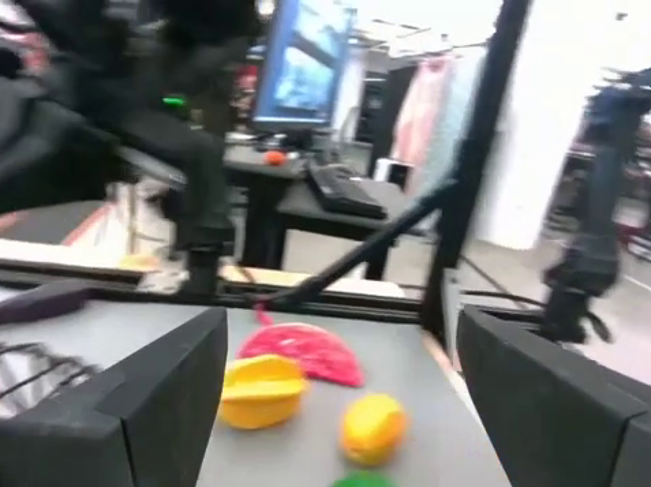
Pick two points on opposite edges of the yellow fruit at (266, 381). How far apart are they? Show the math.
Actual size ≈ 7.2 cm
Edges: (257, 429), (271, 355)
Apparent size = √((271 - 257)² + (429 - 355)²) = 75 px
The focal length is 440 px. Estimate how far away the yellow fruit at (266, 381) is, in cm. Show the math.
Depth = focal length · actual size / apparent size = 440 · 7.2 / 75 = 42.2 cm
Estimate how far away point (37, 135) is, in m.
0.226
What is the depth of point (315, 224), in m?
1.036
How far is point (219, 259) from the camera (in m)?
0.638
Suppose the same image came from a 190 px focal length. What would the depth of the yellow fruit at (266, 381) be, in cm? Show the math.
Depth = focal length · actual size / apparent size = 190 · 7.2 / 75 = 18.2 cm
